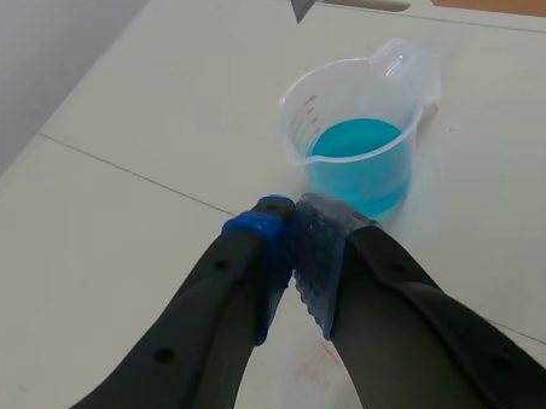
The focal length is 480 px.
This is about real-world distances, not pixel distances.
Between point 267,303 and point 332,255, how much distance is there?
0.016 meters

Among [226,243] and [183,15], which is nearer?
[226,243]

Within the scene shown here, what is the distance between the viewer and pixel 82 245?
0.418m

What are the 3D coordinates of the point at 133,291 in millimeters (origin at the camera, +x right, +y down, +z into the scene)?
(-113, 70, 380)

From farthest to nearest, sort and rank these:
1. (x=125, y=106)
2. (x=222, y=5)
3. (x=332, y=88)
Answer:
1. (x=222, y=5)
2. (x=125, y=106)
3. (x=332, y=88)

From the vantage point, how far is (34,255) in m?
0.428

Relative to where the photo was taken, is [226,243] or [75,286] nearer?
[226,243]

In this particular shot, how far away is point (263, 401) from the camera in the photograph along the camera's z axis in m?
0.310

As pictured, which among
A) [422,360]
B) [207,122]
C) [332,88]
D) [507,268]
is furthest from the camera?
[207,122]

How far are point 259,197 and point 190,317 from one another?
0.331 metres

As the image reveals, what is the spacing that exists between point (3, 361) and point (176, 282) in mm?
160

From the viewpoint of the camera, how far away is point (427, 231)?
0.339 metres

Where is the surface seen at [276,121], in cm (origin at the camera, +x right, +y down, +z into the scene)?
(0.2, -7.6, 43.2)

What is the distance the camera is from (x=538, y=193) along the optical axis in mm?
331

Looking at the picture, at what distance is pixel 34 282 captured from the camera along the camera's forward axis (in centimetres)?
41.1

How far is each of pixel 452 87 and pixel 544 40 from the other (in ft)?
0.275

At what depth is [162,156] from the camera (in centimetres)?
44.8

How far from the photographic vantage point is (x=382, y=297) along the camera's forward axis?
0.073m

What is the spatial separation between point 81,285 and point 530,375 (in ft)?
1.299

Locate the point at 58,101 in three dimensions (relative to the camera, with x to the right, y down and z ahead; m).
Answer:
(-0.315, -0.151, 0.680)

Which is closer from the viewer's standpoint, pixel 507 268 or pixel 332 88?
pixel 507 268

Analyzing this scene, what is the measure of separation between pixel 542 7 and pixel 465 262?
22.56 inches

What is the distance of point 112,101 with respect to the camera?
1.674 feet
